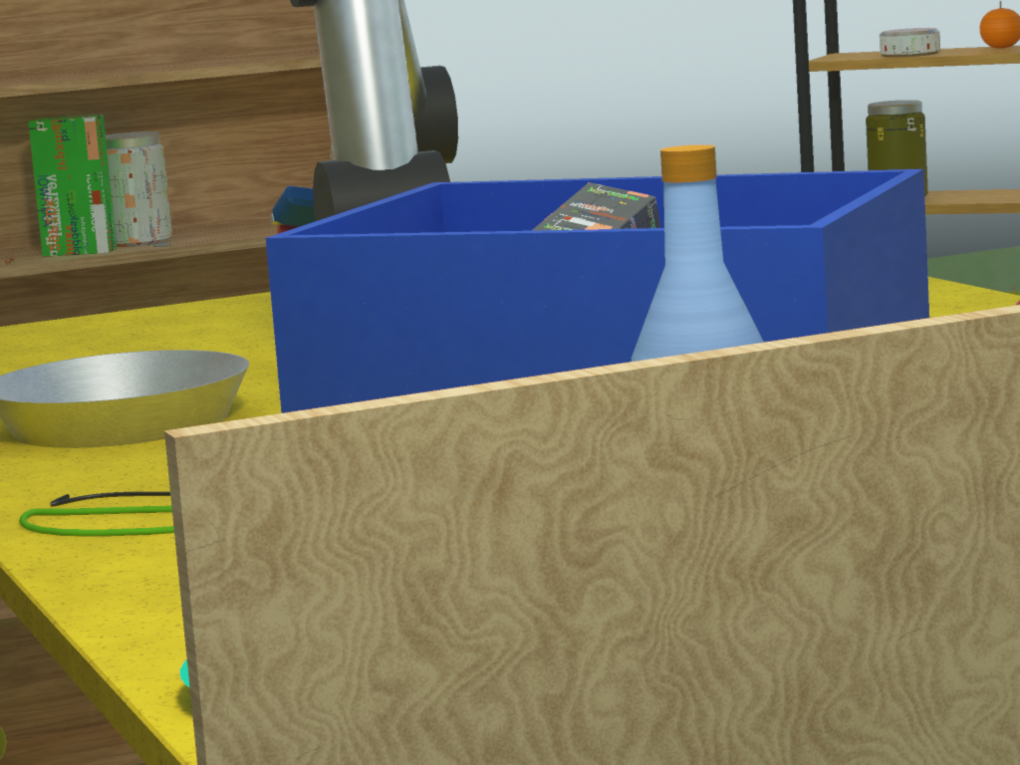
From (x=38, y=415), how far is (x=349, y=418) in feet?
3.21

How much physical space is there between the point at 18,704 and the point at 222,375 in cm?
129.4

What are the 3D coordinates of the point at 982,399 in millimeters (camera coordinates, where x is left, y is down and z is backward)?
(-262, 10, -1412)

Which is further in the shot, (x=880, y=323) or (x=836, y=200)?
(x=836, y=200)

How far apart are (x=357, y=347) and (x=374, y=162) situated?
40.6cm

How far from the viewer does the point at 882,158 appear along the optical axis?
3626 mm

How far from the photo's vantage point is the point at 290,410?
1799 mm

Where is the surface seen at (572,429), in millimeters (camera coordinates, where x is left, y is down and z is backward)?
(-32, 25, -1318)

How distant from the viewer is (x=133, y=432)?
7.202 ft

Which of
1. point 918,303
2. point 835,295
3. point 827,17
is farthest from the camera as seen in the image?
point 827,17

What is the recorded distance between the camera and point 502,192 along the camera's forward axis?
6.623ft

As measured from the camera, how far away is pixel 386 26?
2.16 meters

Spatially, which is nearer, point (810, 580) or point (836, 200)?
point (810, 580)

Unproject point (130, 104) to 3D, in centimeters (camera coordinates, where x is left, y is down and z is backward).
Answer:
(51.0, -37.5, -342.2)

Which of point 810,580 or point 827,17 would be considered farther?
point 827,17

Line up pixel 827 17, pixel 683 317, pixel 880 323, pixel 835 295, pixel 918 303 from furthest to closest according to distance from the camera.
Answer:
pixel 827 17, pixel 918 303, pixel 880 323, pixel 835 295, pixel 683 317

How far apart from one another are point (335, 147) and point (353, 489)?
927 mm

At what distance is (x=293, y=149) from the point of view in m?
3.52

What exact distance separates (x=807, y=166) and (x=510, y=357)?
197.0 centimetres

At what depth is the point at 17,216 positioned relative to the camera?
11.118ft

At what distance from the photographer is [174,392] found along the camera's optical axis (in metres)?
2.19

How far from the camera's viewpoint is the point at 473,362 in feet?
5.71

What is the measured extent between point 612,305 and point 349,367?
202 mm
